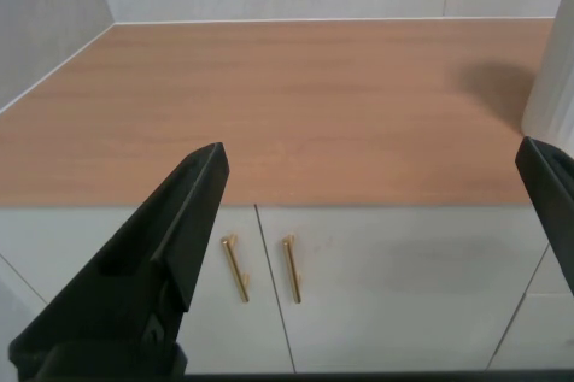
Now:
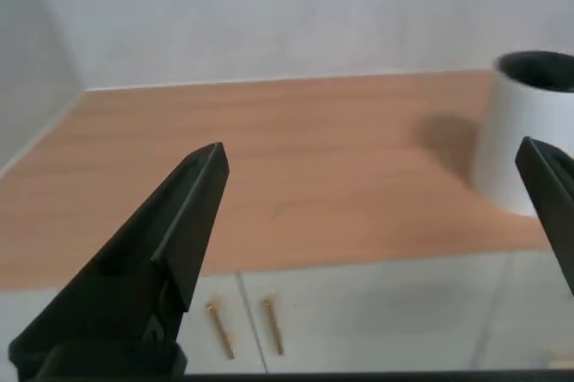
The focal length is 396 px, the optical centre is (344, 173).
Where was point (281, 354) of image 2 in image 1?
[299, 303]
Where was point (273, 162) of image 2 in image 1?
[301, 98]
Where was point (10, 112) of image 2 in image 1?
[32, 34]
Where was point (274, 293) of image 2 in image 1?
[293, 234]
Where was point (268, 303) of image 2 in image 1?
[287, 243]
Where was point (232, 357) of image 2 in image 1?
[246, 300]
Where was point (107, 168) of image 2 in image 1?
[128, 96]
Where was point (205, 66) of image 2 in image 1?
[236, 3]
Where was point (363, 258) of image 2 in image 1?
[395, 199]
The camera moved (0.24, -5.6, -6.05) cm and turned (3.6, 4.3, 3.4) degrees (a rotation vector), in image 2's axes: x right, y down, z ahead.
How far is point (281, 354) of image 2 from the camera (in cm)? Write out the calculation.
Match in image 1: (299, 303)
Lens distortion: small
Without the rotation = (299, 303) rotated by (-3.6, -4.3, -3.4) degrees = (276, 336)
Shift in y = 336 - 354 = -18 px
Pixels from centre = 336 - 173 = 163 px
Depth = (focal length * move down - pixels from centre * move ahead) / shift = (396 * (-5.6) - 163 * (-6.05)) / (-18) = (-2217.6 - (-986.15)) / (-18) = -1231.45 / (-18) = 68.4 cm
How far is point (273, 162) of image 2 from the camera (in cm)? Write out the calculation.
Match in image 1: (301, 98)
Lens distortion: small
Without the rotation = (301, 98) rotated by (-3.6, -4.3, -3.4) degrees = (268, 126)
Shift in y = 126 - 162 = -36 px
Pixels from centre = 126 - 173 = -47 px
Depth = (focal length * move down - pixels from centre * move ahead) / shift = (396 * (-5.6) - (-47) * (-6.05)) / (-36) = (-2217.6 - 284.35) / (-36) = -2501.95 / (-36) = 69.5 cm
